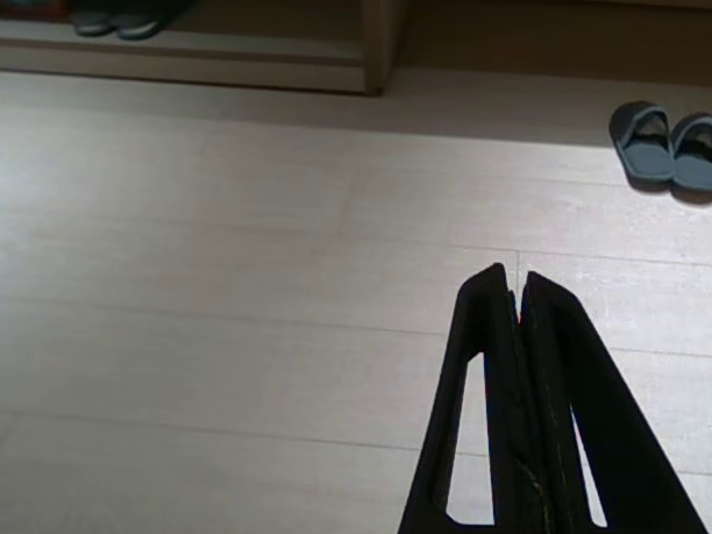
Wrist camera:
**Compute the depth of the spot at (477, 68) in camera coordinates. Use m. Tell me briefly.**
It's roughly 1.60 m from the lens.

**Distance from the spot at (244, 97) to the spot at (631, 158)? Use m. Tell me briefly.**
Just about 0.76 m.

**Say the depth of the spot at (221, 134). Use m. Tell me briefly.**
It's 1.45 m away.

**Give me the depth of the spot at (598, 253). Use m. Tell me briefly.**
That's 1.14 m.

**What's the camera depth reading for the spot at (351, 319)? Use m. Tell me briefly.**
Maybe 1.06 m.

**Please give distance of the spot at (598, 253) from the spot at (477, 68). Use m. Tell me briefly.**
Looks like 0.62 m.

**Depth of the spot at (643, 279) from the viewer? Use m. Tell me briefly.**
Approximately 1.09 m.

